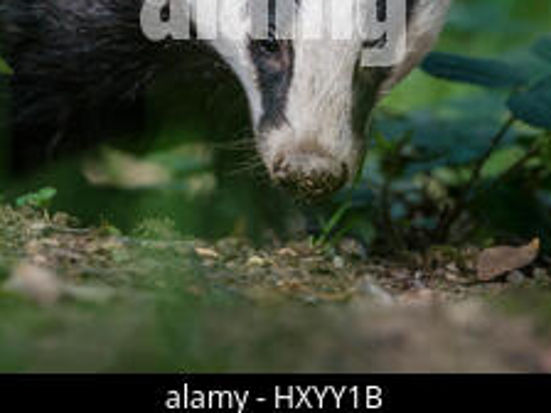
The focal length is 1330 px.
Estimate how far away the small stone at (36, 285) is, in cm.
207.4
